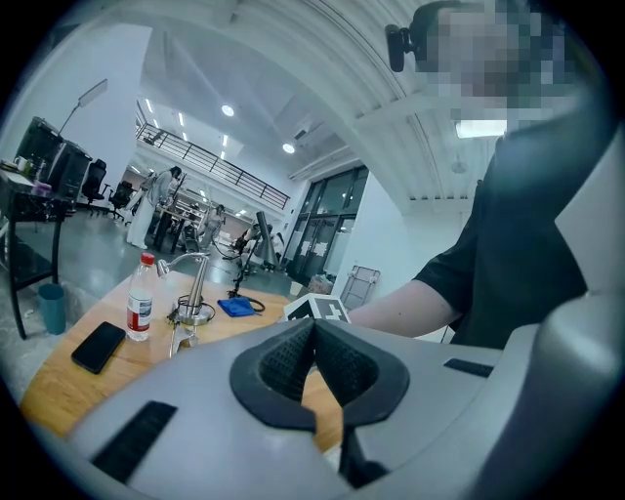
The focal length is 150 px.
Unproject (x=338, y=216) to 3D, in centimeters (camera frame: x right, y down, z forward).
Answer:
(78.0, -97.8, 443.5)

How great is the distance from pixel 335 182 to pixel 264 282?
4.241 meters

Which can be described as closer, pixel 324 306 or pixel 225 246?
pixel 324 306

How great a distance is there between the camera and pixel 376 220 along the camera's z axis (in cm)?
306.6

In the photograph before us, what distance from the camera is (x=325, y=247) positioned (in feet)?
14.700

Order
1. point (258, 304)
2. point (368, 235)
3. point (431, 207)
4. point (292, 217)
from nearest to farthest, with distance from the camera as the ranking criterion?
point (258, 304)
point (431, 207)
point (368, 235)
point (292, 217)

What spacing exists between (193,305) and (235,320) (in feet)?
0.635

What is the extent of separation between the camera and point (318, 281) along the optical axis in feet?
11.614

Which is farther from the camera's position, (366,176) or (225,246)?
(225,246)

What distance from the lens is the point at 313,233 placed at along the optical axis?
5067 mm

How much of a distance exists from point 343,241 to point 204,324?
389.9 cm

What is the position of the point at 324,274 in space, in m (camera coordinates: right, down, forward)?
(0.307, 0.707, 3.816)

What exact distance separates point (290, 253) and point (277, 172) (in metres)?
3.625

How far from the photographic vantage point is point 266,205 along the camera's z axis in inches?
234.04

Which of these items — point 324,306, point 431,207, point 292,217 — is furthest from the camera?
point 292,217

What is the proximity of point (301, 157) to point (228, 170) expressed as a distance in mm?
2858

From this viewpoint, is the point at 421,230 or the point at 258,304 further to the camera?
the point at 421,230

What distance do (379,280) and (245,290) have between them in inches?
95.21

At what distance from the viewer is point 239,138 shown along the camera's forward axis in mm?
4446

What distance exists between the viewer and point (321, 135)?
3.845m

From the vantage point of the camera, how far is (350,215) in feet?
13.665

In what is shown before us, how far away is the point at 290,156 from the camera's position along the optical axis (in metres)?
5.215

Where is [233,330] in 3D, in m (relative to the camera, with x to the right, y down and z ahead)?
(-0.304, 0.318, 0.485)
